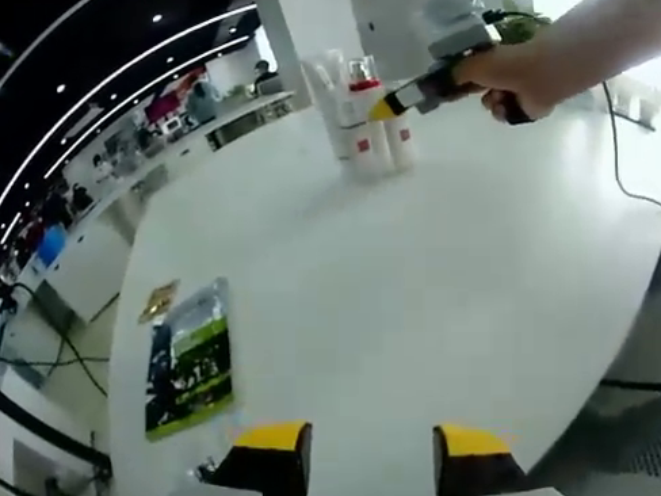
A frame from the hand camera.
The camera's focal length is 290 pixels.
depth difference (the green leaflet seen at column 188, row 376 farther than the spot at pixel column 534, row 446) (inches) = 5
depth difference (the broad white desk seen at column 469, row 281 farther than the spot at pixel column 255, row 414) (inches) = 1
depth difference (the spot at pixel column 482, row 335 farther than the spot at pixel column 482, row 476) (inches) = 4
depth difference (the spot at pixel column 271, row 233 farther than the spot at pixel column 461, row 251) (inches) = 5
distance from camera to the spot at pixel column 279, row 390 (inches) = 7
